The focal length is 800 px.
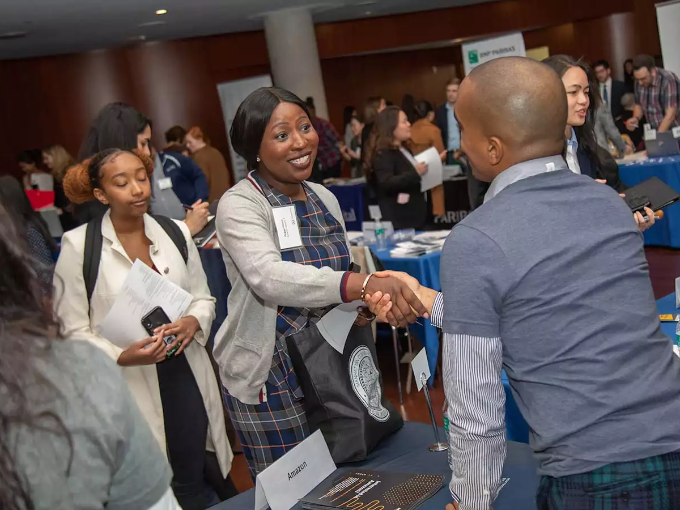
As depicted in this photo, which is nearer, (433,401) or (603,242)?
(603,242)

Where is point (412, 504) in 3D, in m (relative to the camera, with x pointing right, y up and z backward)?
(0.15, -0.53, -1.71)

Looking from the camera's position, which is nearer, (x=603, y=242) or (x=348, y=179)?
(x=603, y=242)

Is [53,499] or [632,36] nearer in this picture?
[53,499]

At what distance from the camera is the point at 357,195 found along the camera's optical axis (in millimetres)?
8982

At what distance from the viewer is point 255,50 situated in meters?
14.1

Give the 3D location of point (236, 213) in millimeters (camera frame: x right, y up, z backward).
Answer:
(-274, 109, -2111)

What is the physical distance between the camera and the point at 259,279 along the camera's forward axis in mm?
2004

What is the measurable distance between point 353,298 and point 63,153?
336 inches

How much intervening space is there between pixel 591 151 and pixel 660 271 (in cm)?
383

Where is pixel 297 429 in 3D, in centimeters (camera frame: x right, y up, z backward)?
(-11, -47, -214)

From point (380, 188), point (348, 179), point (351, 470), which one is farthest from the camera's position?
point (348, 179)

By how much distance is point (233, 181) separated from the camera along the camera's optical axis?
13.2 metres

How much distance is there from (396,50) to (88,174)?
15.5 metres

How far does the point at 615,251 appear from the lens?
1296mm

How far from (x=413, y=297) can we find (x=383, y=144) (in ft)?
15.3

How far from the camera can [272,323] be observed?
210 centimetres

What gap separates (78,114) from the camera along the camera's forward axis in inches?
524

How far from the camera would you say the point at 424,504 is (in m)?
1.72

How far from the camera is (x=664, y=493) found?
127cm

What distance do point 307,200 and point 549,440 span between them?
115 centimetres

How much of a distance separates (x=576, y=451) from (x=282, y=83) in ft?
36.5

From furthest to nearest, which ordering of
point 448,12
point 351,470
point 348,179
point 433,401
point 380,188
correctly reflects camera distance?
1. point 448,12
2. point 348,179
3. point 380,188
4. point 433,401
5. point 351,470
